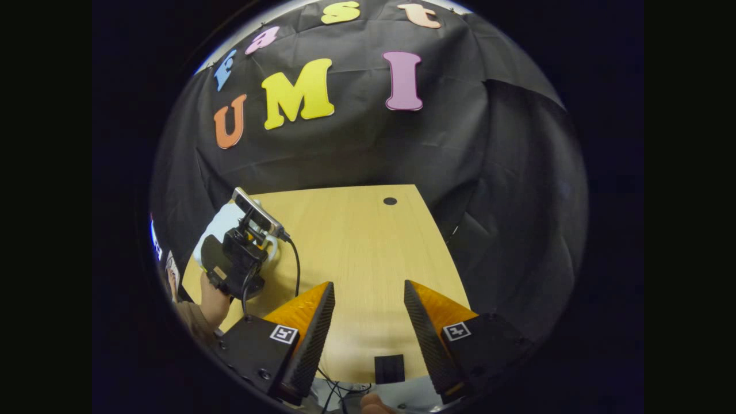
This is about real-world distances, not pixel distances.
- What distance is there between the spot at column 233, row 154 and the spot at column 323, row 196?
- roughly 61.2 cm
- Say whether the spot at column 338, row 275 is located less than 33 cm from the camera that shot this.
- no
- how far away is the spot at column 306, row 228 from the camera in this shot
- roughly 60.5 cm
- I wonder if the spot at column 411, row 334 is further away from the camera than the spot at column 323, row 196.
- no
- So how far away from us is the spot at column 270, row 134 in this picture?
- roughly 67.4 cm
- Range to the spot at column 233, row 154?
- roughly 73.8 cm
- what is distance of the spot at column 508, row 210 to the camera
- roughly 69.5 cm
